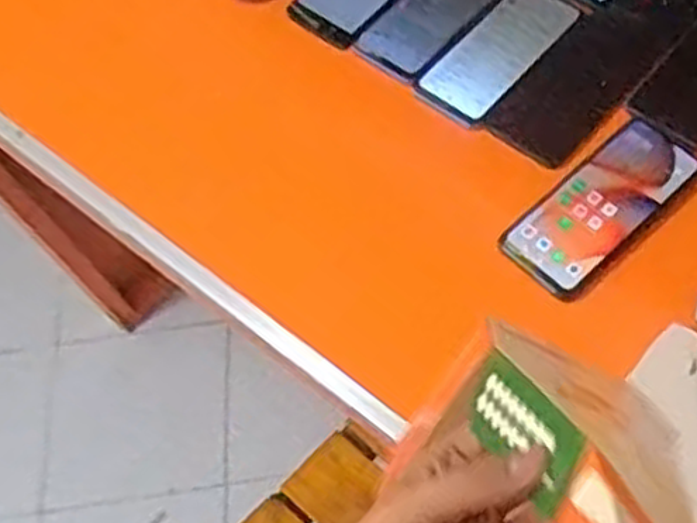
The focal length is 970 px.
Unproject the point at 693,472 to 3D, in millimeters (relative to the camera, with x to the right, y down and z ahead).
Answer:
(243, 148, 643)

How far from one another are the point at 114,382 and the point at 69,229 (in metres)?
0.278

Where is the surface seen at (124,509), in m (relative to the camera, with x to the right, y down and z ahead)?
(-0.326, 0.383, 1.593)

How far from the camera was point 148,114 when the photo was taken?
4.690 feet

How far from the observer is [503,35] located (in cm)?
83.7

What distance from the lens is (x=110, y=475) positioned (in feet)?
5.347

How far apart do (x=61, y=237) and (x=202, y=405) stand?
0.335 metres

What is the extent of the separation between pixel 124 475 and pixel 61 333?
0.261 meters

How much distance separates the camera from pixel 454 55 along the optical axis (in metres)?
0.842

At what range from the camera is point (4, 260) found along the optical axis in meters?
1.734

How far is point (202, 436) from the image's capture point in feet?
5.317

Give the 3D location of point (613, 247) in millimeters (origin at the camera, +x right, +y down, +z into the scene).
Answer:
(208, -11, 728)

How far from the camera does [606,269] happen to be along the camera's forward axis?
724 mm

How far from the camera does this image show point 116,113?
4.637 feet

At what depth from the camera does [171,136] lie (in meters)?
1.465
